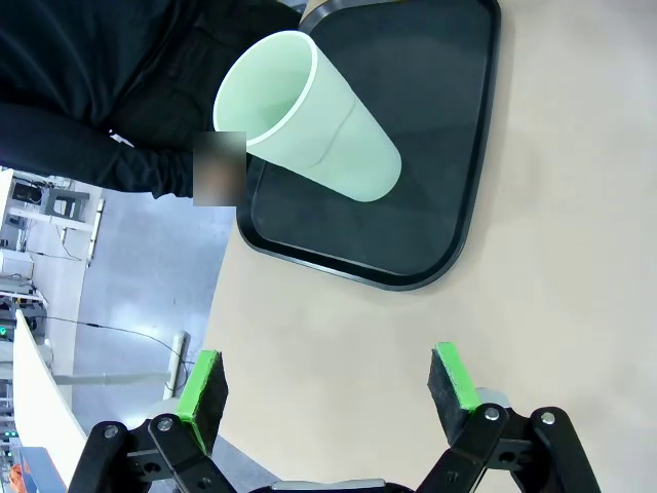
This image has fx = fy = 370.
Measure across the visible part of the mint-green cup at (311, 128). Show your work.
Real size ≈ 7.1 cm
Endpoints: (284, 167), (345, 80)
Size in pixels = √((345 - 284)² + (167 - 80)²) = 106 px
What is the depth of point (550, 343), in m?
0.238
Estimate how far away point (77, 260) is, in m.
2.690
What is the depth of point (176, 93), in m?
0.467
